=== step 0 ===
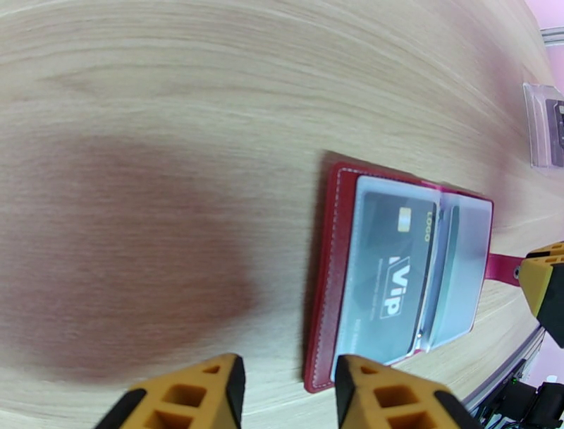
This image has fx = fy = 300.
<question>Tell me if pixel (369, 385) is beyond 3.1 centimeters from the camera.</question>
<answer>Yep.</answer>
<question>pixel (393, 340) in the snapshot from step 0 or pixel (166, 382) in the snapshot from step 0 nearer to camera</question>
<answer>Pixel (166, 382) in the snapshot from step 0.</answer>
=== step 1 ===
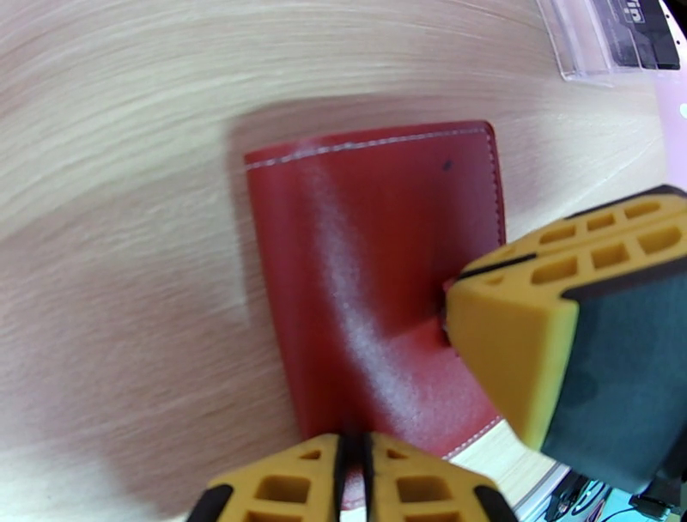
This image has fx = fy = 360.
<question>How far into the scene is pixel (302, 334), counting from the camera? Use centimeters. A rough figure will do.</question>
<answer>8 centimeters.</answer>
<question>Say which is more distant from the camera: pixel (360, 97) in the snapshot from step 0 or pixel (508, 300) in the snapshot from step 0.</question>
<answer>Pixel (508, 300) in the snapshot from step 0.</answer>
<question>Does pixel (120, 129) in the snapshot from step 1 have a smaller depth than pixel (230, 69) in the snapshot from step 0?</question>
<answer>Yep.</answer>
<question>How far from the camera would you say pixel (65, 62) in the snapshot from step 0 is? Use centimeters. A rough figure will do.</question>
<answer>7 centimeters.</answer>
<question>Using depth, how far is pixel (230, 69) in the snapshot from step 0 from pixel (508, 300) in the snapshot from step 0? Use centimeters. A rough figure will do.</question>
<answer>33 centimeters.</answer>
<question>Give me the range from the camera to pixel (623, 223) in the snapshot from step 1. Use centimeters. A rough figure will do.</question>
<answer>6 centimeters.</answer>
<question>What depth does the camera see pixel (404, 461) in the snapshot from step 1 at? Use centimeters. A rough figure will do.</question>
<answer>7 centimeters.</answer>
